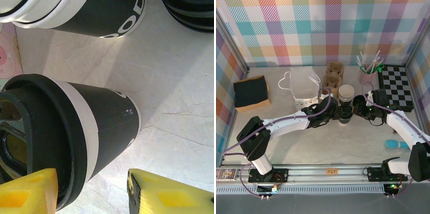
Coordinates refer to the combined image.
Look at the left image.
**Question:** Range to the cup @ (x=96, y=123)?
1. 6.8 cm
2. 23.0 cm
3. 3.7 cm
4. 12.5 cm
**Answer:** 4

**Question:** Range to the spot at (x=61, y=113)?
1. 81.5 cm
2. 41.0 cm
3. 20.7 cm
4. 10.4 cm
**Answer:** 4

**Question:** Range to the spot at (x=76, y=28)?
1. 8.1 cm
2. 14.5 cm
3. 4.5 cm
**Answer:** 2

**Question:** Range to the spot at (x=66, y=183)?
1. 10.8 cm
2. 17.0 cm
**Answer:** 1

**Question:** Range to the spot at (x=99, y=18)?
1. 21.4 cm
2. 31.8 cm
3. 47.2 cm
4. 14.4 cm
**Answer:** 4

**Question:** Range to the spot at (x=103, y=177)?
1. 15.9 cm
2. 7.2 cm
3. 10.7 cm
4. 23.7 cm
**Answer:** 4

